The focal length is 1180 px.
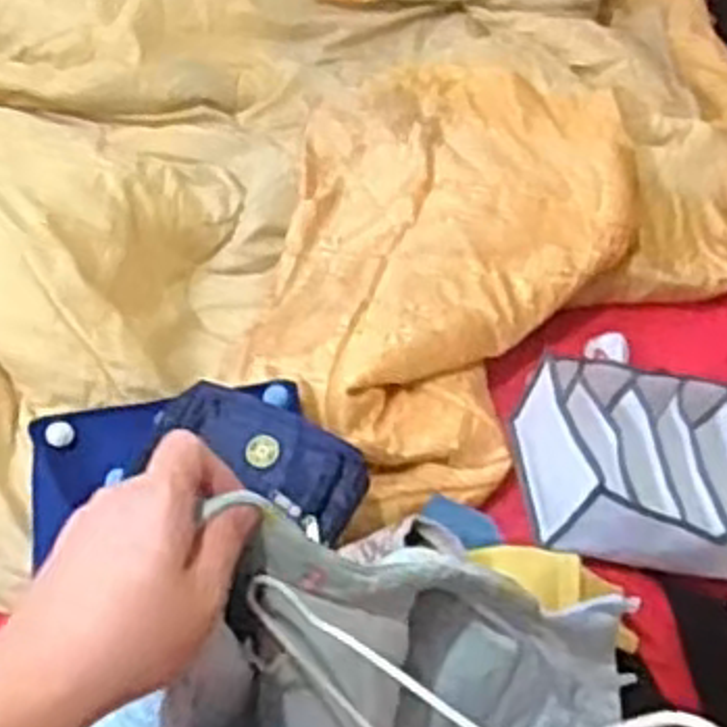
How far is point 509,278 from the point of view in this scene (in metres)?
1.406

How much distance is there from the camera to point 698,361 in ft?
4.912

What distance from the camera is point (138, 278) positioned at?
1.433 m

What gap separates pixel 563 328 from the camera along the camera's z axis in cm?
151.7

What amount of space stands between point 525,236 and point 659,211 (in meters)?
0.240

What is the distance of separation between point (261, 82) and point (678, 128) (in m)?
0.582

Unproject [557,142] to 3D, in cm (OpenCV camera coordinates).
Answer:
(24.6, -28.5, 152.6)

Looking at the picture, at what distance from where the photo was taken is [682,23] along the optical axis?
188.1 cm

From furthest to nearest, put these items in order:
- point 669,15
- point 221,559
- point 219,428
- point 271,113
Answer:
1. point 669,15
2. point 271,113
3. point 219,428
4. point 221,559

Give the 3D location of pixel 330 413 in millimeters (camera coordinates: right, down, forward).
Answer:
(-37, 52, 1260)

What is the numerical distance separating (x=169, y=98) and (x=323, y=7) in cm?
34.7

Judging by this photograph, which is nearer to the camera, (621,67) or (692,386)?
(692,386)

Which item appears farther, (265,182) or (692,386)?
(265,182)

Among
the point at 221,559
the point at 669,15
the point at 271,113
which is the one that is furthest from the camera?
the point at 669,15

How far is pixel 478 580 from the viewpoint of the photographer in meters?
0.726

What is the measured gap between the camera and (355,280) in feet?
4.604

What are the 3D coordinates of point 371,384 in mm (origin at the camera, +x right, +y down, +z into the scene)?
(7, 21, 1271)

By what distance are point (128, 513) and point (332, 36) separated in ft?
4.809

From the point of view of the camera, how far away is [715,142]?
160.5 cm

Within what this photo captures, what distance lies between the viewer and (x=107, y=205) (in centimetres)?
138.1

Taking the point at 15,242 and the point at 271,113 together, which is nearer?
the point at 15,242

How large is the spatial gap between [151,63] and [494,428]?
0.754 metres

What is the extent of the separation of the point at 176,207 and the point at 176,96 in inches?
11.43
